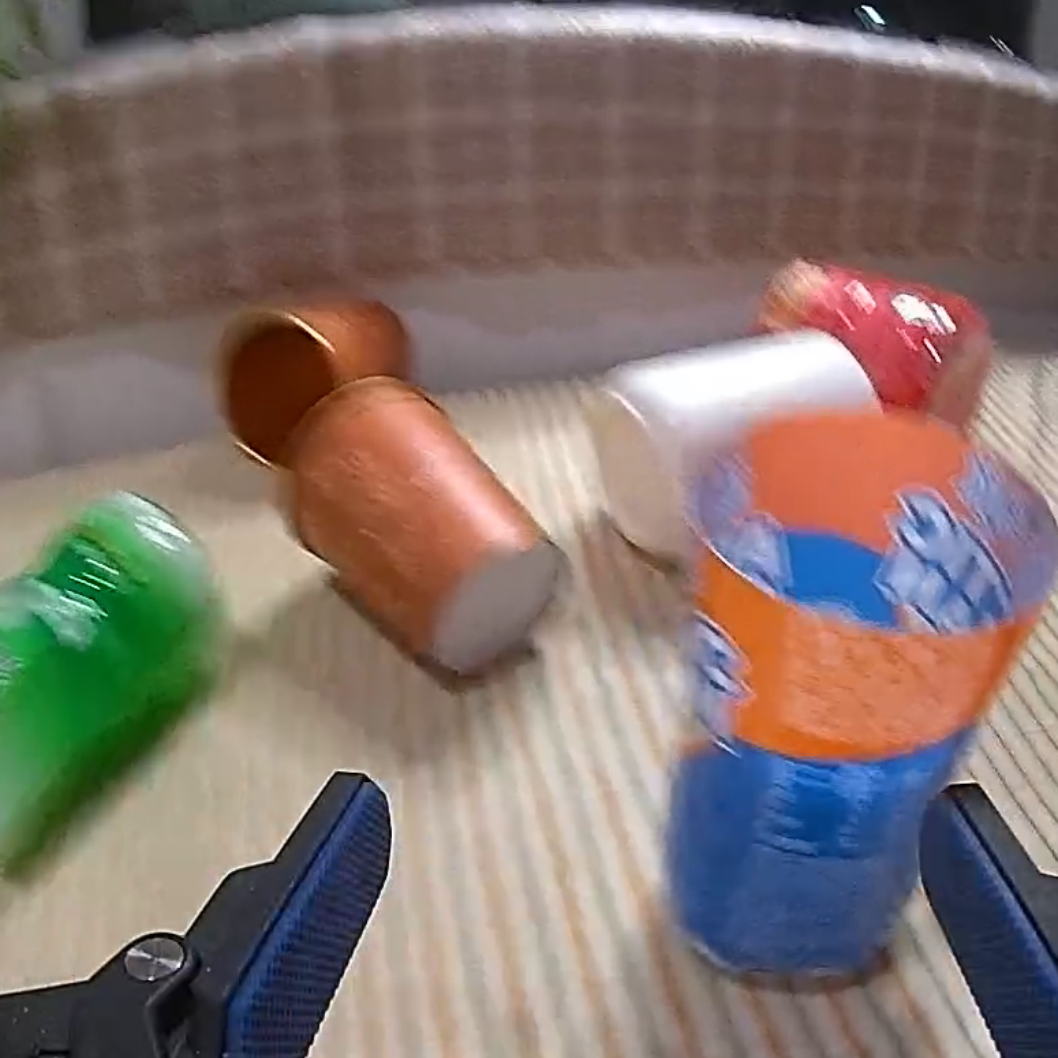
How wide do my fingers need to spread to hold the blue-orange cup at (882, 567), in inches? 2.0 in.
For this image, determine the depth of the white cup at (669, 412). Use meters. 0.284 m.
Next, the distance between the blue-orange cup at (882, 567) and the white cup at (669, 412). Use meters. 0.138 m.
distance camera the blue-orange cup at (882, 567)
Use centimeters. 16.3 cm.
